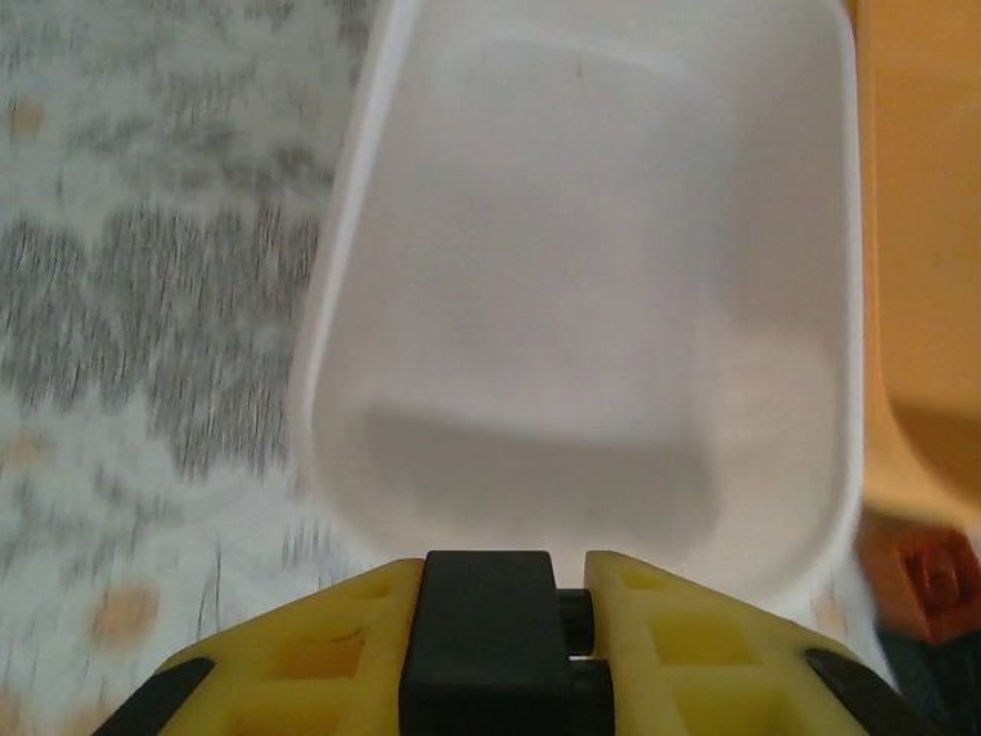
toward the white container at (598, 276), the camera-relative depth direction for the black lego at (485, 614): farther
Along the image's vertical axis, the black lego at (485, 614) is displaced from the white container at (598, 276) in this direction: down.
In image coordinates, the gripper lies on the following side of the white container at (598, 276): left.
